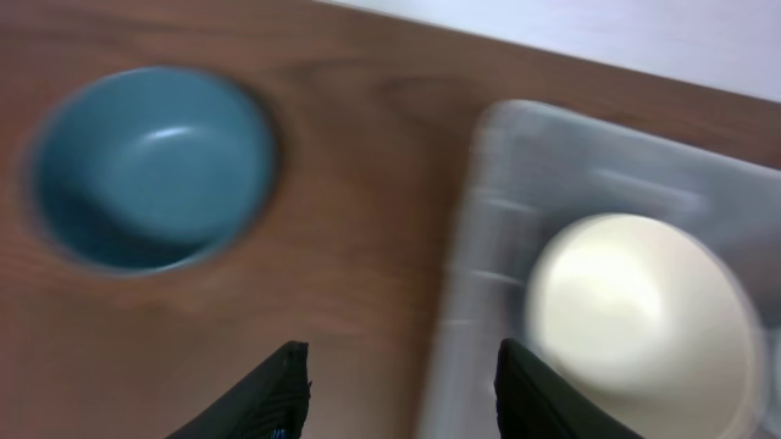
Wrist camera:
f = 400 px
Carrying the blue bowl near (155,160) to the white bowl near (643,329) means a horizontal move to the right in the frame.
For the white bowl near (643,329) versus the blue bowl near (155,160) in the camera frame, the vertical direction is down.
